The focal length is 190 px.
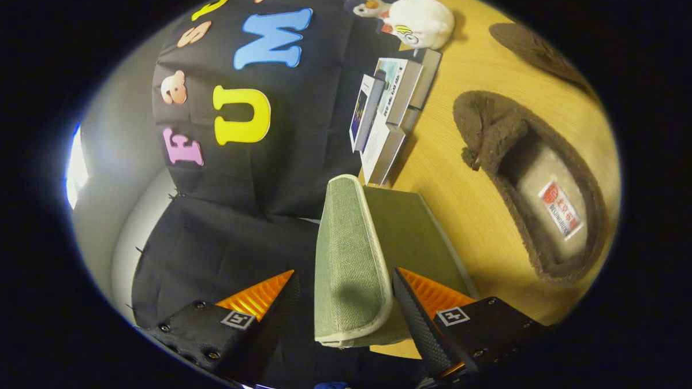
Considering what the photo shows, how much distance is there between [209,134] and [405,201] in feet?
3.23

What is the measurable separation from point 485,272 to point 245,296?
24.3cm

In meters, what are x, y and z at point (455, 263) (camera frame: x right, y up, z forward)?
(0.147, -0.105, 0.207)

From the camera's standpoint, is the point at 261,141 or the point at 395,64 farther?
the point at 261,141

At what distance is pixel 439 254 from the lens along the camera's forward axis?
0.22 m

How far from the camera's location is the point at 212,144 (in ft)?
2.58

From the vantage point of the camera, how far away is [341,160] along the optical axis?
2.864ft

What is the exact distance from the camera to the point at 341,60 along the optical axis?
1.756 feet

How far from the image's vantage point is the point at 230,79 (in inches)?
21.67

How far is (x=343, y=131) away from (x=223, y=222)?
85.6cm

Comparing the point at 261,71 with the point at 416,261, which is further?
the point at 261,71

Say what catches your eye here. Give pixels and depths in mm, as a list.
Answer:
- black cloth wall (231,226): 908 mm
- wooden table (462,174): 232 mm

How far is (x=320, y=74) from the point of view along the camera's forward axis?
23.06 inches

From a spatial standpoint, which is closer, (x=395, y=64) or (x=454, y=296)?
(x=454, y=296)

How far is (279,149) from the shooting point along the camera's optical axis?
0.83 meters

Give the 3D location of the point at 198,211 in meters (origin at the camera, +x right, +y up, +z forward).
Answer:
(-0.914, -0.115, 0.910)

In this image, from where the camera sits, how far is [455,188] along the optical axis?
246 millimetres

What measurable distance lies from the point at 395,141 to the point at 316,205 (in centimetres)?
79.7
